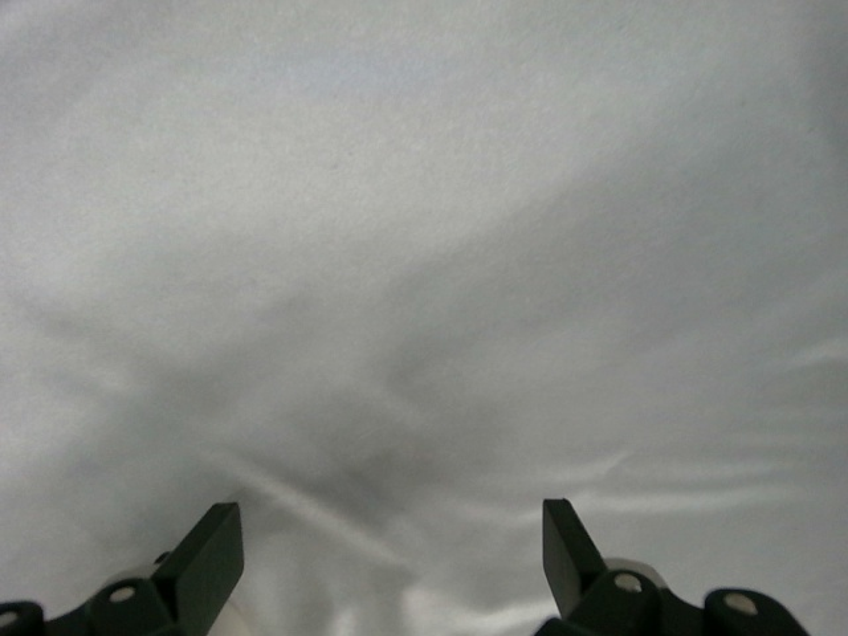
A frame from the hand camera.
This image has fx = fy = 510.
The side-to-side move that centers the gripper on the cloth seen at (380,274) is 0.8 cm left.
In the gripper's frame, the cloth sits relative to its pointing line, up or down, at 7.2 cm up.
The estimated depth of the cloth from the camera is 21.7 cm.
